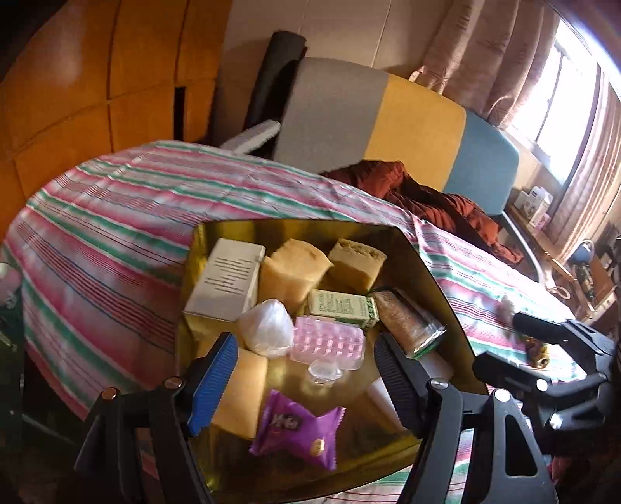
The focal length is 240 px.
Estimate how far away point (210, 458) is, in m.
0.139
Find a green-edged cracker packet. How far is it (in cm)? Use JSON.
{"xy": [408, 324], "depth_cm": 23.6}
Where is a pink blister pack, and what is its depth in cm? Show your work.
Pixel: (328, 341)
Edge pixels: (324, 362), (331, 320)
Size in pixels = √((331 − 324)² + (362 − 320)²) = 43 px
Physical size ≈ 3.8 cm
Distance from the camera = focal length × physical size ÷ size in pixels = 240 × 3.8 ÷ 43 = 21.2 cm
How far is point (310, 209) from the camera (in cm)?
40.6
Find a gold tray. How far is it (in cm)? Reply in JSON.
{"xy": [424, 273], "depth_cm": 27.6}
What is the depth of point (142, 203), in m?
0.340
